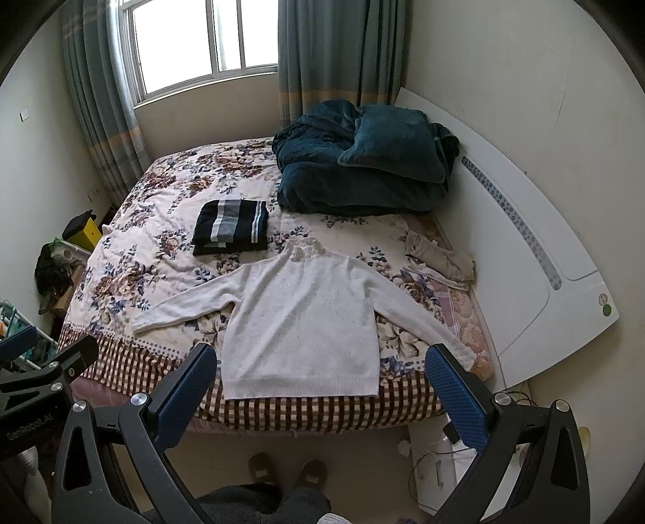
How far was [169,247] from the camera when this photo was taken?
2.416 feet

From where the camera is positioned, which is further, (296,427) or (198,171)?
(198,171)

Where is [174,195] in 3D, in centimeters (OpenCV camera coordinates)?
(-67.0, -33.8, 92.4)

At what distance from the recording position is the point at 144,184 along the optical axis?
1.010 m

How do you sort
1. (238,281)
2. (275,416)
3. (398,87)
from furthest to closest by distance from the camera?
(398,87)
(238,281)
(275,416)

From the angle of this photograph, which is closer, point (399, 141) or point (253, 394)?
point (253, 394)

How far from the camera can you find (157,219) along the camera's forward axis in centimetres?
82.6

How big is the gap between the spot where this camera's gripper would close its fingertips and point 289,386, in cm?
43.5

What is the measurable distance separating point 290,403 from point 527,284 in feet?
2.160

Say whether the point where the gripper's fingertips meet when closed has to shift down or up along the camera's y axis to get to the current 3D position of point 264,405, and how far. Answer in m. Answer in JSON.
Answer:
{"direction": "down", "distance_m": 0.261}

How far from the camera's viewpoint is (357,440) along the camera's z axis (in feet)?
3.369

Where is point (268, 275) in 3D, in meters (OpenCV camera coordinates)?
(-0.153, 0.013, 0.670)

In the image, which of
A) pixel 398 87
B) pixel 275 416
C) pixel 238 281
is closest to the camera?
pixel 275 416

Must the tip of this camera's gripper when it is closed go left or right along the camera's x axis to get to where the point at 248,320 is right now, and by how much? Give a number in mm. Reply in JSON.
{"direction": "left", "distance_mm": 192}

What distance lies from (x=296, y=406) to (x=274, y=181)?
33.19 inches

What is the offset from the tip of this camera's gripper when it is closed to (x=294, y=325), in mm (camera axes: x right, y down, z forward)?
(-75, 96, 457)

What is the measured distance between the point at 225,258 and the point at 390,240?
1.725 feet

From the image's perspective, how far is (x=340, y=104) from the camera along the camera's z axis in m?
0.968

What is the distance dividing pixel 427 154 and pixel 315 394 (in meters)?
0.813

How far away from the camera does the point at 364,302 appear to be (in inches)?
24.71

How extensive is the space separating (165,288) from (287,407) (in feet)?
1.621

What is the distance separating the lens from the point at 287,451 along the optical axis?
979mm

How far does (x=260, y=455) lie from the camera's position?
0.938 meters

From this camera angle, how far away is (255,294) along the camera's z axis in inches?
24.90

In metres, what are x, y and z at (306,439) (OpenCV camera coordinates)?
(-0.087, 0.837, 1.023)

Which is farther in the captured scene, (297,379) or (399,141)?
(399,141)

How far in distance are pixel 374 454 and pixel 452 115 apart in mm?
1561
